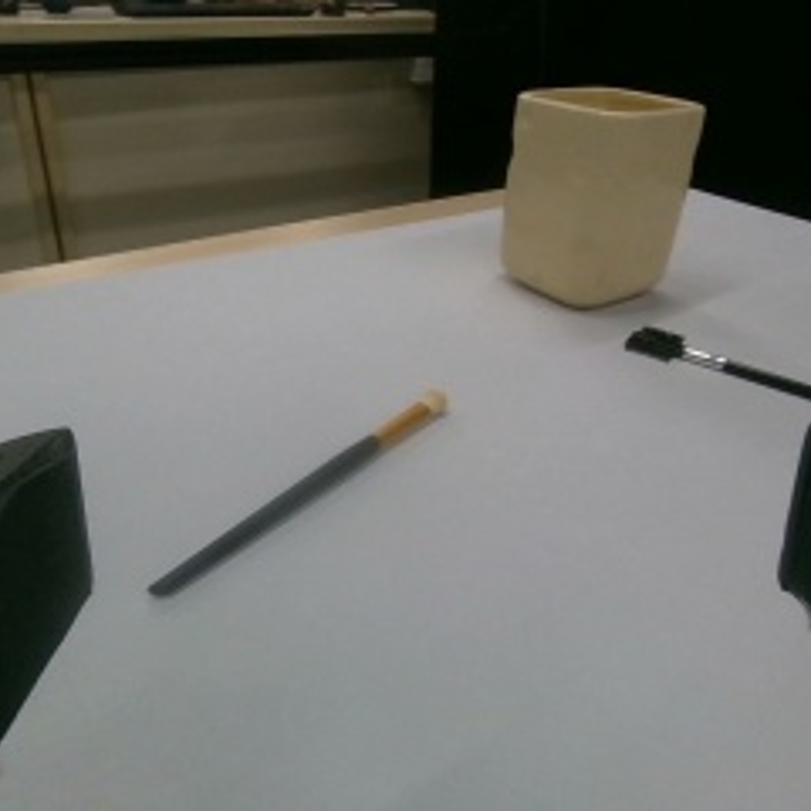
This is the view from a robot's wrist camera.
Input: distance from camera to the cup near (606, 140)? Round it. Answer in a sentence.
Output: The camera is 38 cm from the cup near (606, 140).
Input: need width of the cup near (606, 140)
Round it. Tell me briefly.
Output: About 10 cm, judging by the image.
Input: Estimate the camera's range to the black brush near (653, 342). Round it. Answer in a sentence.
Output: It's 39 cm away.
